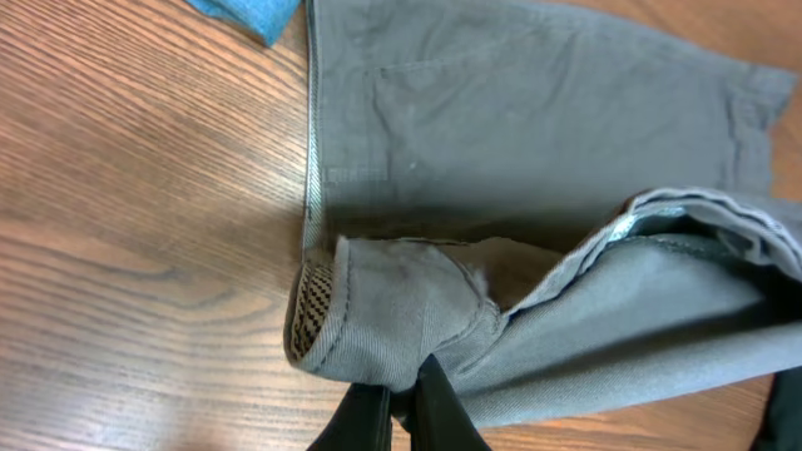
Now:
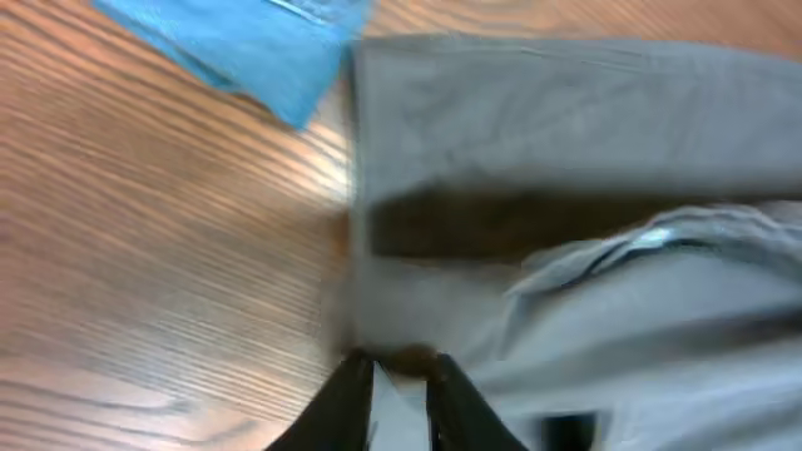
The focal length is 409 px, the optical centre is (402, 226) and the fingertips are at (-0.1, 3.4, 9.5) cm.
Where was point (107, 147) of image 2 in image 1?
[118, 55]
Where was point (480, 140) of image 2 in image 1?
[407, 62]
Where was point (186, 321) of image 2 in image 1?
[179, 200]
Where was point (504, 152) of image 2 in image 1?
[426, 74]
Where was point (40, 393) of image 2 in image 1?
[60, 256]
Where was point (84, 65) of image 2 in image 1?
out of view
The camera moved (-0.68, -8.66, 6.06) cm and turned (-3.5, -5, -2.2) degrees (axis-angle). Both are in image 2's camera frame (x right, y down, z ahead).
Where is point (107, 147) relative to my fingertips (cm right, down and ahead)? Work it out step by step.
Match in image 1: (118, 55)
Lens distortion: small
Corrected for the turn = (118, 55) rotated by (3.5, 5, 2.2) degrees = (168, 25)
Disparity in y = 25 - 147 = -122 px
Pixels from centre = 25 - 226 = -201 px
Depth = (focal length · move down - pixels from centre · move ahead) / disparity = (409 · (-8.66) - (-201) · 6.06) / (-122) = (-3541.94 - (-1218.06)) / (-122) = -2323.88 / (-122) = 19.0 cm
Right of the camera ≈ -13.9 cm
Down from the camera ≈ -3.7 cm
From the fingertips = (right, down, depth) - fingertips = (-13.9, -3.7, 19.0) - (-0.1, 3.4, 9.5) = (-13.8, -7.1, 9.5) cm
Between the fingers? no
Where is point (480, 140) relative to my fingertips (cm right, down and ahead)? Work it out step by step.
Match in image 1: (407, 62)
Lens distortion: small
Corrected for the turn = (407, 62) rotated by (3.5, 5, 2.2) degrees = (450, 32)
Disparity in y = 32 - 140 = -108 px
Pixels from centre = 32 - 226 = -194 px
Depth = (focal length · move down - pixels from centre · move ahead) / disparity = (409 · (-8.66) - (-194) · 6.06) / (-108) = (-3541.94 - (-1175.64)) / (-108) = -2366.3 / (-108) = 21.9 cm
Right of the camera = (x - centre x) · depth / focal length = (480 - 402) · 21.9 / 409 = 4.2 cm
Down from the camera = (y - centre y) · depth / focal length = (140 - 226) · 21.9 / 409 = -4.6 cm
From the fingertips = (right, down, depth) - fingertips = (4.2, -4.6, 21.9) - (-0.1, 3.4, 9.5) = (4.3, -8.0, 12.4) cm
Between the fingers? no
